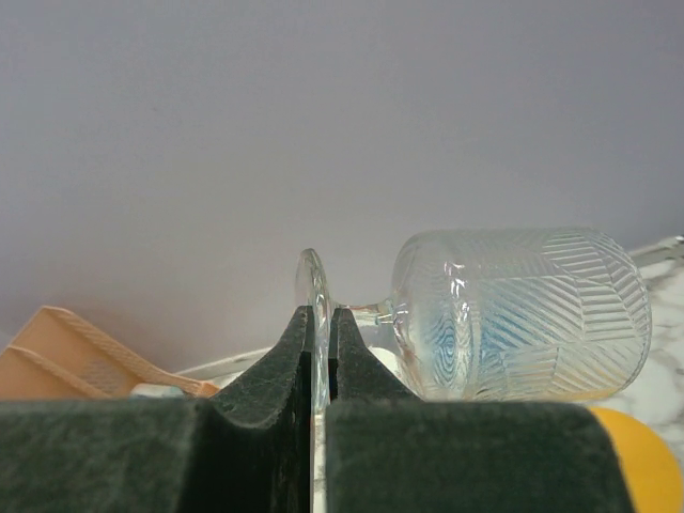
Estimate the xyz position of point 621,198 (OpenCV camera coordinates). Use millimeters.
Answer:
(407, -85, 666)

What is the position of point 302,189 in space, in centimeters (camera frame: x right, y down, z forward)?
(-5.4, -9.2, 64.5)

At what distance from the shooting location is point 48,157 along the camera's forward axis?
601mm

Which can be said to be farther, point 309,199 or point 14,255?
point 14,255

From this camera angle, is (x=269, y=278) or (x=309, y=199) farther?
(x=269, y=278)

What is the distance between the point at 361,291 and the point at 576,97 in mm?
430

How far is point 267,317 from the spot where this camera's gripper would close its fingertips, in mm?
719

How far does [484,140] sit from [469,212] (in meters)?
0.119

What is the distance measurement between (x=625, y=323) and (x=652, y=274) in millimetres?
665

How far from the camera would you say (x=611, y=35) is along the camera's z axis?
51.3 cm

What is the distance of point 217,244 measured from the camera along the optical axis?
2.349 feet

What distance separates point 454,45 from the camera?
1.695 feet

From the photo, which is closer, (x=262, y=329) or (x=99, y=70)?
(x=99, y=70)

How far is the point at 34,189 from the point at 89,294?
227mm

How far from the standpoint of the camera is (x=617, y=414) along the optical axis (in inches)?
10.70

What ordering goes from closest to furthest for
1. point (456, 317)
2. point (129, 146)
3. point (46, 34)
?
point (456, 317)
point (46, 34)
point (129, 146)

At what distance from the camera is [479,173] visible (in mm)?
638

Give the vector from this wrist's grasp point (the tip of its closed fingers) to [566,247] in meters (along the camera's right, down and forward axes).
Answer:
(0.082, -0.023, 0.010)

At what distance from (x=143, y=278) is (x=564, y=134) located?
2.206ft

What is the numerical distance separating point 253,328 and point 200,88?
0.474m

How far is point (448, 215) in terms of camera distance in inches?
27.06

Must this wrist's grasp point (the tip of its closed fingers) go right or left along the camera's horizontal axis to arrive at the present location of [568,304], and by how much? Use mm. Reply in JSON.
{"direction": "right", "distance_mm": 75}

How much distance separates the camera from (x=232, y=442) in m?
0.041

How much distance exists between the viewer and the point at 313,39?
1.643 feet

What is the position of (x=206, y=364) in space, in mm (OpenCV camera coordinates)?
(-276, 222, 947)

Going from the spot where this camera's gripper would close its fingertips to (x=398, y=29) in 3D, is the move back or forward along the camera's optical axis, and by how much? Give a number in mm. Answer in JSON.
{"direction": "forward", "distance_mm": 352}

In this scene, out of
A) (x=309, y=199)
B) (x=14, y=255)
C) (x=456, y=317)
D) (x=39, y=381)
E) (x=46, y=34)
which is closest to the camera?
(x=456, y=317)
